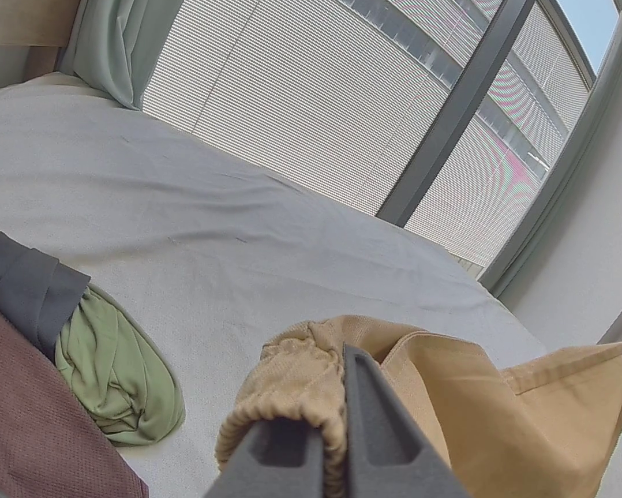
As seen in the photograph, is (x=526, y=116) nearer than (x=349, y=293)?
No

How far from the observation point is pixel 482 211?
5.447ft

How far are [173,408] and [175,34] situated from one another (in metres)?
1.116

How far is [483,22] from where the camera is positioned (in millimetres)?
1123

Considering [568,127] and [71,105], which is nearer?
[71,105]

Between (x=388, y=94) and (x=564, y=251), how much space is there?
5.109 feet

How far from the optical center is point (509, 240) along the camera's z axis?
172.7cm

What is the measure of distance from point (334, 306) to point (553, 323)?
72.10 inches

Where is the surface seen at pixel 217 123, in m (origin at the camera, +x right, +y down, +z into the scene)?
(-0.371, -0.475, 1.064)

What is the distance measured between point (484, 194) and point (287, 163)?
1.197 meters

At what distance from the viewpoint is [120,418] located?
21.0cm

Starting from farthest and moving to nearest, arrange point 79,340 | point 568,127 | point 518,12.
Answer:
point 568,127
point 518,12
point 79,340

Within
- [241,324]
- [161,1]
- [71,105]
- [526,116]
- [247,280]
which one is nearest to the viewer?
[241,324]

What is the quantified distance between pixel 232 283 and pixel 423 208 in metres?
1.294

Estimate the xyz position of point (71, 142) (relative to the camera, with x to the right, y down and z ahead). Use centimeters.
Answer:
(-48.5, -19.1, 47.8)

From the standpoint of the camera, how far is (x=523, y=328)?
3.485 feet

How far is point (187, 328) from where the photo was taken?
0.346 meters

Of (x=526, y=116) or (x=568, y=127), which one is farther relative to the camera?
(x=568, y=127)

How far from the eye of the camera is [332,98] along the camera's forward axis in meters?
1.154

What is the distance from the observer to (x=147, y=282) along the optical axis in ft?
1.188

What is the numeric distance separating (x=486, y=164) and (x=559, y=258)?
33.91 inches

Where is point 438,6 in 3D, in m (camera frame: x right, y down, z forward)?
(0.598, -1.111, 1.025)

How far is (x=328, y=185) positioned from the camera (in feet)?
4.547
